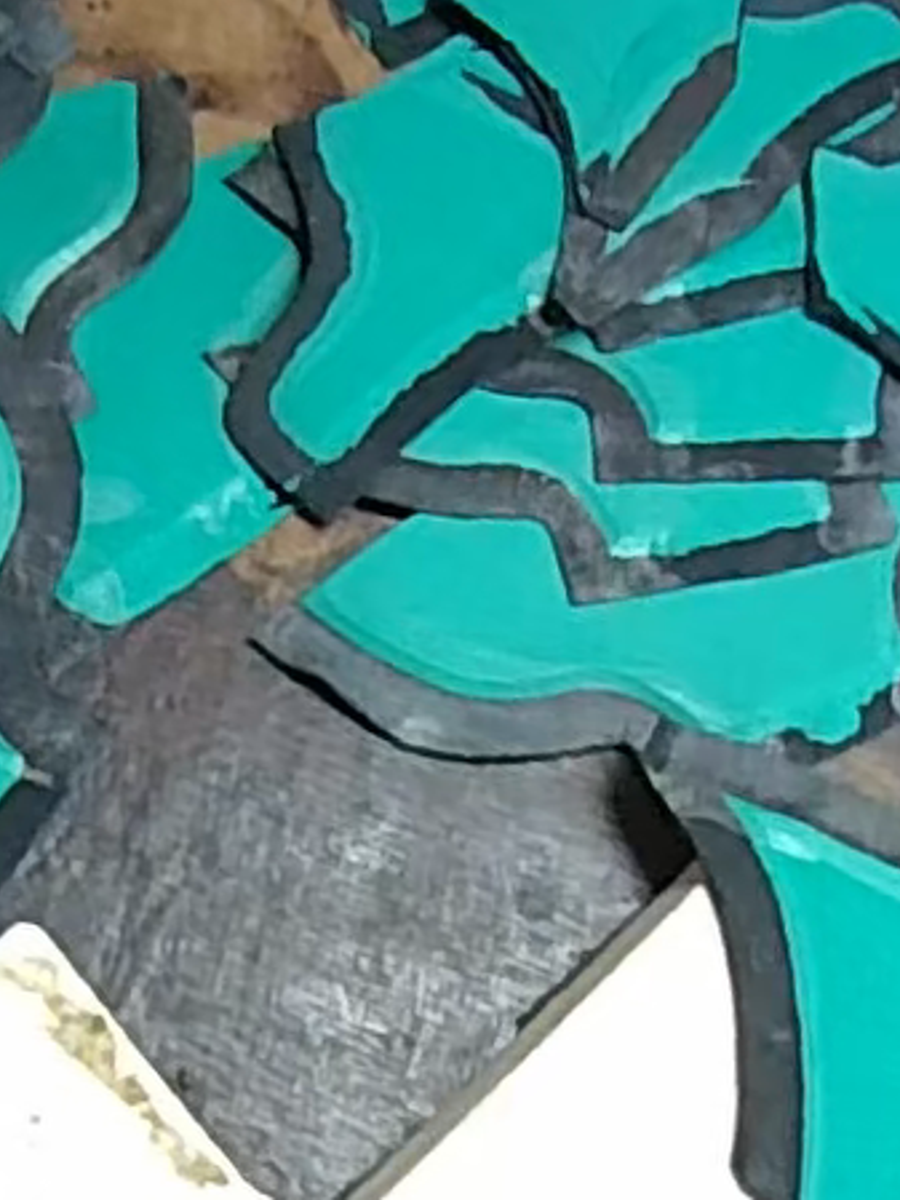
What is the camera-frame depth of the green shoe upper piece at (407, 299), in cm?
37.2
